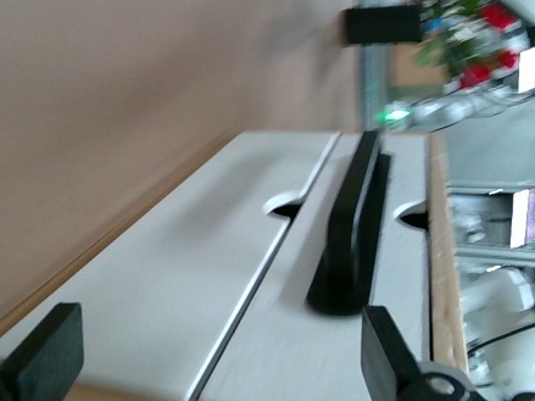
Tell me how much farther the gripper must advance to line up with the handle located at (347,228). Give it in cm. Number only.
5.6
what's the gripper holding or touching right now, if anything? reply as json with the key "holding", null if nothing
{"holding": null}
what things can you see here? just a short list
white panels, black handle, gripper fingers, red flowers, cables, green light
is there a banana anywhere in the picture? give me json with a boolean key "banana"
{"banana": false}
